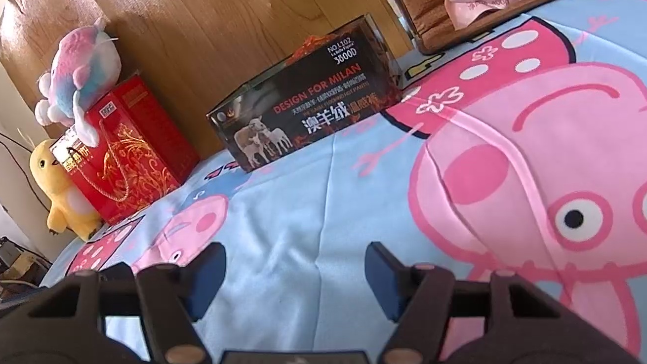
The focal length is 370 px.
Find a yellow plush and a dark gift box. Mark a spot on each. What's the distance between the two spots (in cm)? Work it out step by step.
Yellow plush: pixel (70, 210), depth ≈ 62.7 cm
Dark gift box: pixel (342, 76), depth ≈ 33.7 cm
Offset across the image ≈ 51.5 cm
Depth offset = 62.7 - 33.7 = 29.0 cm
Straight-line distance = sqrt(offset across the image^2 + depth offset^2) = sqrt(51.5^2 + 29.0^2) = 59.1 cm
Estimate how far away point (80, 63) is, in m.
0.485
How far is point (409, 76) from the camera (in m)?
0.385
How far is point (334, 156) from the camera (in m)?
0.320
